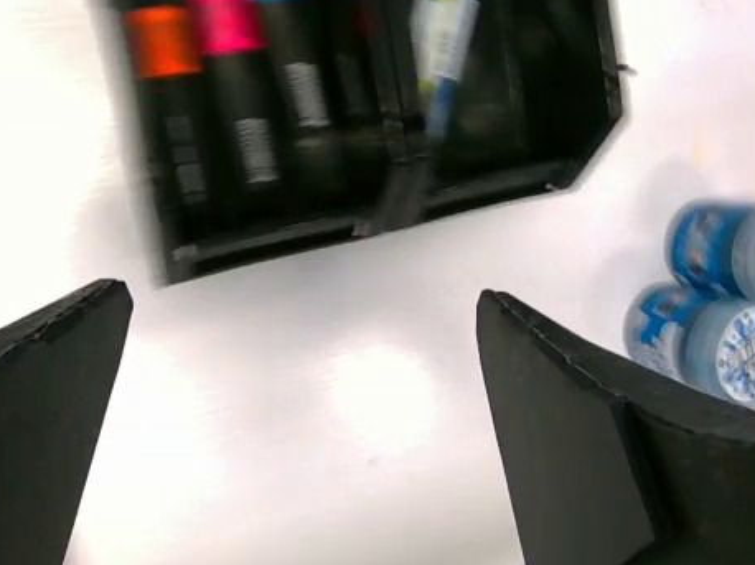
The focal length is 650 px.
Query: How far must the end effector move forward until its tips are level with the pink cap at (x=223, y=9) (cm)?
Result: Looking down the gripper's axis, the fingertips are behind the pink cap at (x=223, y=9) by 20.8cm.
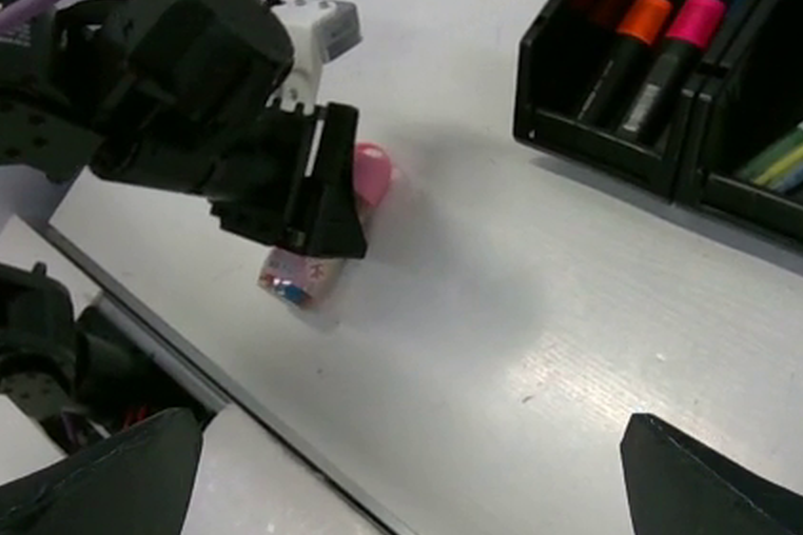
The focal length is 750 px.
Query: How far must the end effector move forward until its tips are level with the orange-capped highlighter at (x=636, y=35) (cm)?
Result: Looking down the gripper's axis, the fingertips are behind the orange-capped highlighter at (x=636, y=35) by 38.7cm.
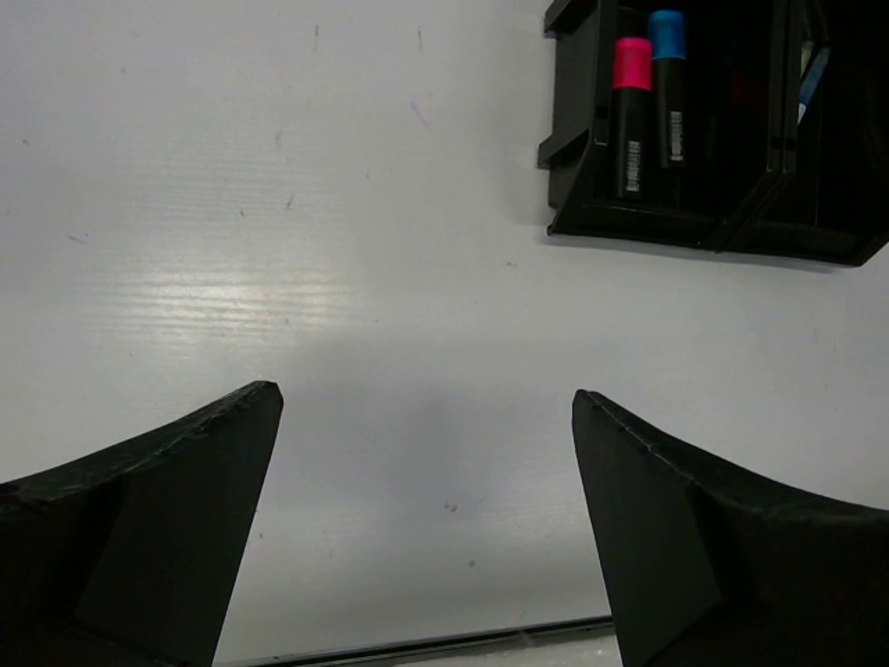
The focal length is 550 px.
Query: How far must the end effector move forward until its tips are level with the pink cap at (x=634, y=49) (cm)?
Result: Looking down the gripper's axis, the fingertips are behind the pink cap at (x=634, y=49) by 29.6cm.
